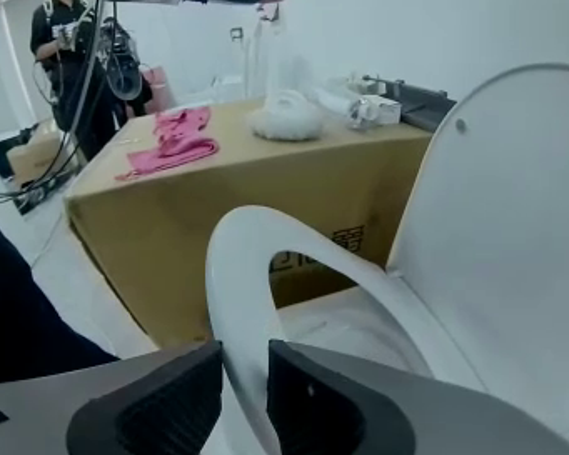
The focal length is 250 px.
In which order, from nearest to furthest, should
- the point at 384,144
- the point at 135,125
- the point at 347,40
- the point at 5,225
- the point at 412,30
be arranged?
1. the point at 384,144
2. the point at 412,30
3. the point at 135,125
4. the point at 347,40
5. the point at 5,225

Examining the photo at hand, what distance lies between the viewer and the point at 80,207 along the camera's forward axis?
0.322 metres

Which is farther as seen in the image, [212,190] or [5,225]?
[5,225]

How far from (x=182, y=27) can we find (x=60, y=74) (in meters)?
1.760

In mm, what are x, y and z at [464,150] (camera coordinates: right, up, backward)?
(242, 99, -303)

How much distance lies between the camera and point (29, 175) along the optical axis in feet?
5.759

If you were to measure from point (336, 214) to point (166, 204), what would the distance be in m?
0.316

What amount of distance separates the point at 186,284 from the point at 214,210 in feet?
0.599

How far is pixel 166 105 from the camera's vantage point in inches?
105.50

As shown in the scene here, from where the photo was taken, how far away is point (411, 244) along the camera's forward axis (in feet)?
1.359

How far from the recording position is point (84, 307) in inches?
39.67

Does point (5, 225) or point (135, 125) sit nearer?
point (135, 125)

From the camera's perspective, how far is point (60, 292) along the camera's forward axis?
104.1 centimetres

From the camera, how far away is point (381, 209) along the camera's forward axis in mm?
528

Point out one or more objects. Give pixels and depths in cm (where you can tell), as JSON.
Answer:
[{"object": "cardboard box", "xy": [184, 214], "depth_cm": 39.2}, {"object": "upright lid", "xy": [549, 232]}, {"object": "white toilet seat", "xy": [247, 282]}]

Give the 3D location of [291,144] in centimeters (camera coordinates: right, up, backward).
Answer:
(1.4, 14.8, -43.9)

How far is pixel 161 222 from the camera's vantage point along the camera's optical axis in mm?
386

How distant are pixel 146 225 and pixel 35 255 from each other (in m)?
1.633
